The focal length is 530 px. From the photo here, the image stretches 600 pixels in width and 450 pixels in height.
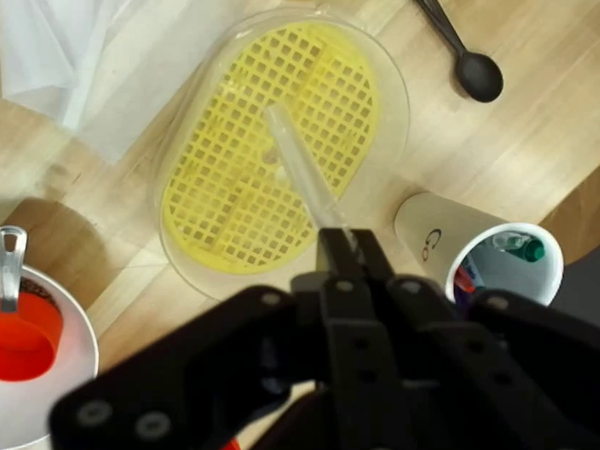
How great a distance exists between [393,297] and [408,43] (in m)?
0.38

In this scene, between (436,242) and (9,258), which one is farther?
(436,242)

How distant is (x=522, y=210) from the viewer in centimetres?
54.4

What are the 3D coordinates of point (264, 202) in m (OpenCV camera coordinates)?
(-0.031, -0.020, 0.463)

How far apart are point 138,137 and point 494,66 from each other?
1.029 ft

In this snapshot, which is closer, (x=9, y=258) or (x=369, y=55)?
(x=9, y=258)

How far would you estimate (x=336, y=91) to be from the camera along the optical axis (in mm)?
445

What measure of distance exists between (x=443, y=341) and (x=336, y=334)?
20 mm

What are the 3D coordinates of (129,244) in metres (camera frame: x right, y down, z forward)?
(-0.154, 0.018, 0.466)

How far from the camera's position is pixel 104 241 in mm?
460

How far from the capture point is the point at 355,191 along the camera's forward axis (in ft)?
1.60

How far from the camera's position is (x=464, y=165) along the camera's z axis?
51.3cm

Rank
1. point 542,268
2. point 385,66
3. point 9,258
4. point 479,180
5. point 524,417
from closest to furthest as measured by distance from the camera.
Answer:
1. point 524,417
2. point 9,258
3. point 542,268
4. point 385,66
5. point 479,180

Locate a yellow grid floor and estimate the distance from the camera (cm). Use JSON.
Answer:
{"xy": [233, 182], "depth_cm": 45.1}

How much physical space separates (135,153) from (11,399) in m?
0.24

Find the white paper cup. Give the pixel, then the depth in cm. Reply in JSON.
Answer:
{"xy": [442, 230], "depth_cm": 42.5}

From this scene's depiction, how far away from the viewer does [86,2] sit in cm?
39.3

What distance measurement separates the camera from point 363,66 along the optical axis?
17.32 inches

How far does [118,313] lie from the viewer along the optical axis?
0.48 metres
